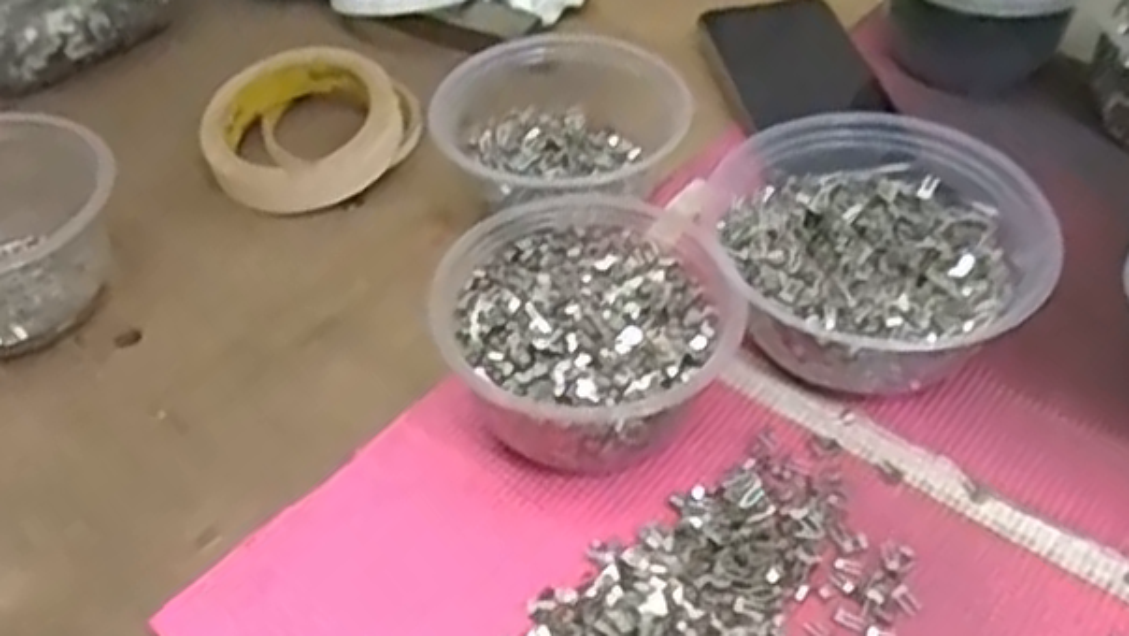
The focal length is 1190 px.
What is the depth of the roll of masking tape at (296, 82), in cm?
61.5
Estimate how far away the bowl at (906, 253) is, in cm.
50.4
